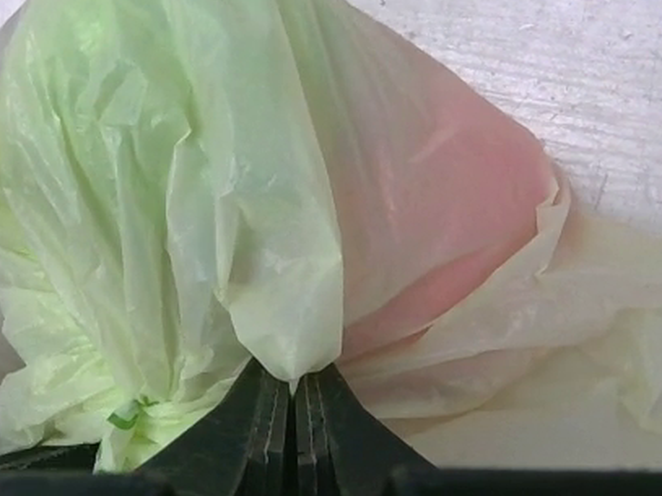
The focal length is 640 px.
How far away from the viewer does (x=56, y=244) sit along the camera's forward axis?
141 millimetres

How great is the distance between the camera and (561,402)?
0.642 feet

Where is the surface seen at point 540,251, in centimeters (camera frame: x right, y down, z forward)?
(6.0, 0.1, 18.9)

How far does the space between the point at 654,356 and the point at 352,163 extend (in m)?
0.108

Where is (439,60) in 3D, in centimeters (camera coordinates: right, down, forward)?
(3.6, -6.2, 21.8)

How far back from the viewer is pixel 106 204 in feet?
0.452

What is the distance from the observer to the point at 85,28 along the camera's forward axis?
0.133 m

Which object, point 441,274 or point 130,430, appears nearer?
point 130,430

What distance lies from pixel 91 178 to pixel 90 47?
0.027 meters

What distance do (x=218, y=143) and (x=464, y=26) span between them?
12.7 cm

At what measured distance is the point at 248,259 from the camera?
0.394ft

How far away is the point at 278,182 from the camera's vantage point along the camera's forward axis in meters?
0.119

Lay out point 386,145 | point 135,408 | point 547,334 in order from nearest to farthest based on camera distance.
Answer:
point 135,408 < point 386,145 < point 547,334

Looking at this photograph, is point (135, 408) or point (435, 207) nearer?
point (135, 408)

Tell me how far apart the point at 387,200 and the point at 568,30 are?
0.093m

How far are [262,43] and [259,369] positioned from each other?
0.207 ft

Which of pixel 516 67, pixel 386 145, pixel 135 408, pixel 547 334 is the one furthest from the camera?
pixel 516 67

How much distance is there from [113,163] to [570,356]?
141 mm

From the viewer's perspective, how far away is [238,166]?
0.389 feet

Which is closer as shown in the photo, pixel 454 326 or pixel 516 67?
pixel 454 326

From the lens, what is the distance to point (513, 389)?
19.5 centimetres

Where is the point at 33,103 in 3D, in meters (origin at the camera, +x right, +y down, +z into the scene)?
(-0.065, -0.032, 0.138)

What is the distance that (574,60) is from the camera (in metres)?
0.205
